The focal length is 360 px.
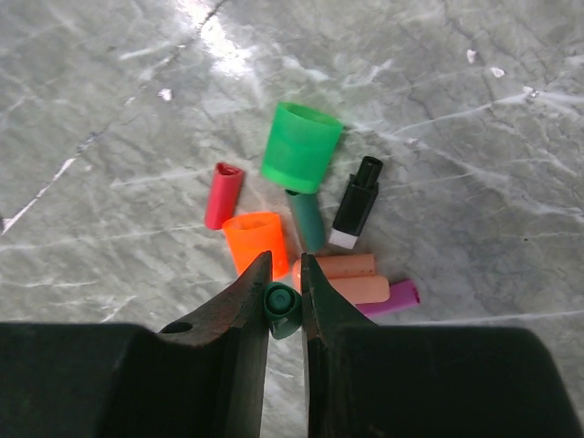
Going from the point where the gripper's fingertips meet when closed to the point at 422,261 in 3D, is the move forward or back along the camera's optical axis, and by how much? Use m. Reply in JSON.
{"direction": "forward", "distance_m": 0.021}

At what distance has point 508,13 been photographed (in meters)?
0.119

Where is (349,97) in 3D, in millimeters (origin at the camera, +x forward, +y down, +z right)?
(140, -47, 20)

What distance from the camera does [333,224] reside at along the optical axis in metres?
0.157

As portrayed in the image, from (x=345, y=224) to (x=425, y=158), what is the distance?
0.140 ft

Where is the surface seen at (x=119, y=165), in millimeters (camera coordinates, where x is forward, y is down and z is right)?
(175, -25, -88)

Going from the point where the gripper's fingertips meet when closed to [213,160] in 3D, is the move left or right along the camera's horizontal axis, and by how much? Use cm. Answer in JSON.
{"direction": "left", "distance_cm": 3.4}

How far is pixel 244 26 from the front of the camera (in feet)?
0.443

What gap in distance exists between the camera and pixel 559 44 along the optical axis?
0.120m

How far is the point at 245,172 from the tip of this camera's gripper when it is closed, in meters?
0.046

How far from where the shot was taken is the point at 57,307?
0.236 metres

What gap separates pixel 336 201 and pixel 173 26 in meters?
0.097

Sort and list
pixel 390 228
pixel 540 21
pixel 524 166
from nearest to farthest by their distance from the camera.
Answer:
1. pixel 540 21
2. pixel 524 166
3. pixel 390 228

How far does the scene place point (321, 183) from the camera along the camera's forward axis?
0.160m

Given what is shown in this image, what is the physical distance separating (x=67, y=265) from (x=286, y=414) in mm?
173

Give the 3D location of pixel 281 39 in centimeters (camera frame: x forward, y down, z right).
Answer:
(13.5, -6.7, -0.6)

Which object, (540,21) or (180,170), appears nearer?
(540,21)

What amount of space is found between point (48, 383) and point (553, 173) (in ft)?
0.548

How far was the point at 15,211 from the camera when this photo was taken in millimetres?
202

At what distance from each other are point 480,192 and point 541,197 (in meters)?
0.024

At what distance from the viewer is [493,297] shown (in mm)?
172

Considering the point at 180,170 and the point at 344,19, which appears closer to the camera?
the point at 344,19

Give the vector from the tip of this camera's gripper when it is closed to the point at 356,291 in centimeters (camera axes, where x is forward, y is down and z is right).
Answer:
(1.4, 1.5, 3.2)

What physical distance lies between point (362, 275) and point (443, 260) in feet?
0.131

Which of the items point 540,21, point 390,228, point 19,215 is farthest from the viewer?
point 19,215

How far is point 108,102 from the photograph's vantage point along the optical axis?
160 mm

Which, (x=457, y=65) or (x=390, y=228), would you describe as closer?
(x=457, y=65)
